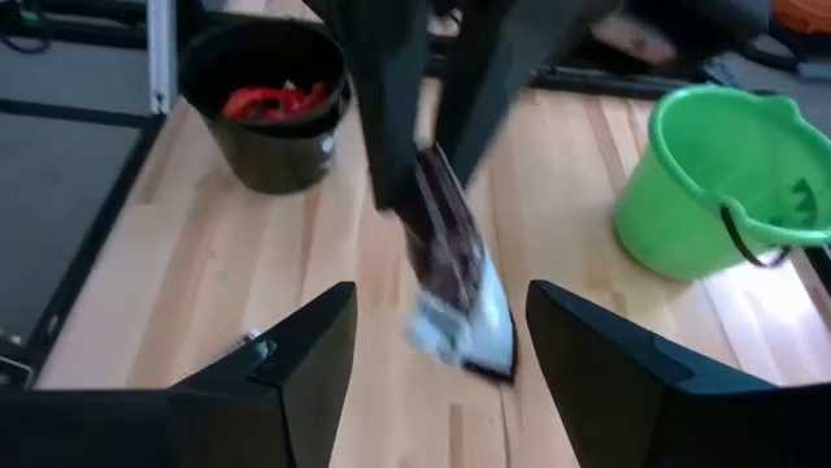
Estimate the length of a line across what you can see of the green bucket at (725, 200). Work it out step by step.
Physical size ~ 16.7 cm
Edge pixels: (722, 87), (722, 268)
Apparent size = 268 - 87 = 181 px
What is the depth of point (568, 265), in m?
0.424
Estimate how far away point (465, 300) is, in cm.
8.7
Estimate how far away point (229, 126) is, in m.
0.338
